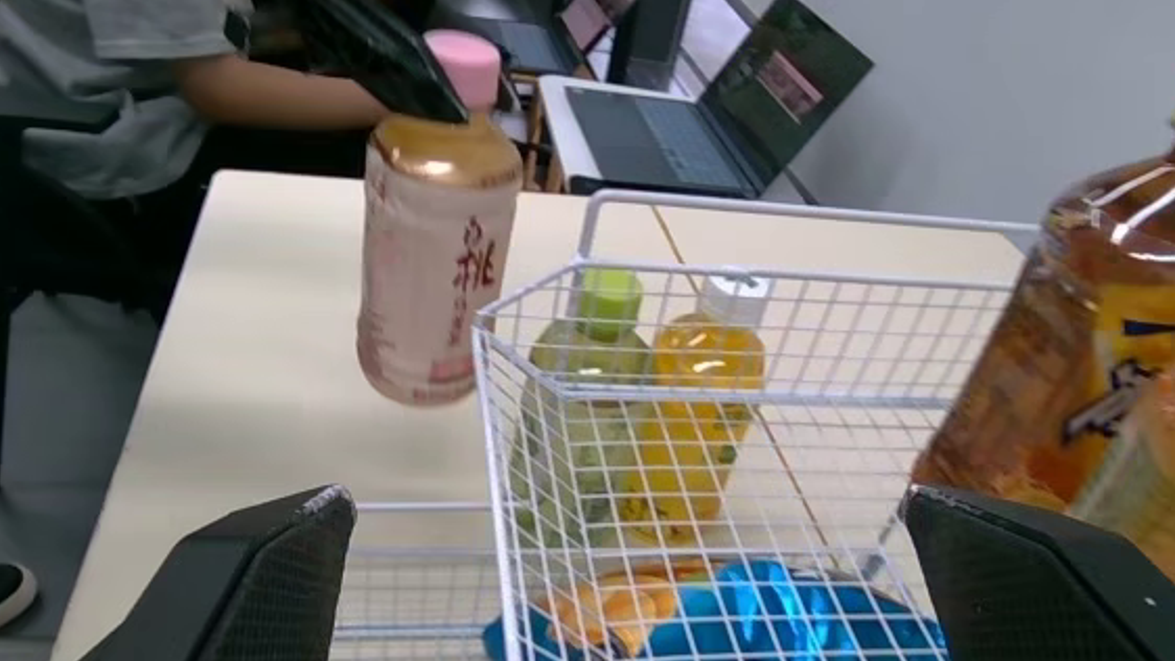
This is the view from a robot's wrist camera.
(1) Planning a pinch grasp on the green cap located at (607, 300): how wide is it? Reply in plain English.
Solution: About 27 mm, judging by the image.
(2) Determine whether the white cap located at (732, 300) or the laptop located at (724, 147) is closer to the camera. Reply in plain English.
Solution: The white cap sits closer.
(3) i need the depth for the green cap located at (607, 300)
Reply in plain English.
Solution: Roughly 340 mm from the viewpoint.
